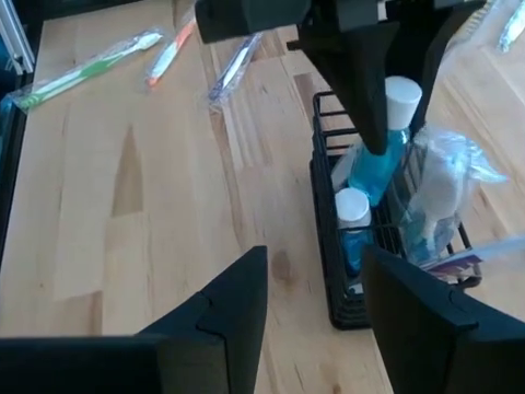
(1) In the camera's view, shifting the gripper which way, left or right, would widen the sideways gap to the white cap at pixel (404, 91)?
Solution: left
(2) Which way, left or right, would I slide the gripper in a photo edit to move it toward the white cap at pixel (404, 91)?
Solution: right
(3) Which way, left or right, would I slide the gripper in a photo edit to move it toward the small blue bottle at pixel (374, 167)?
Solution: right
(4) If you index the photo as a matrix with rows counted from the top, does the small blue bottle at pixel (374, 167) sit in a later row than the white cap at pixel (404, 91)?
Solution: yes
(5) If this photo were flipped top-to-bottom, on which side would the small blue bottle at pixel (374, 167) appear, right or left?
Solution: right
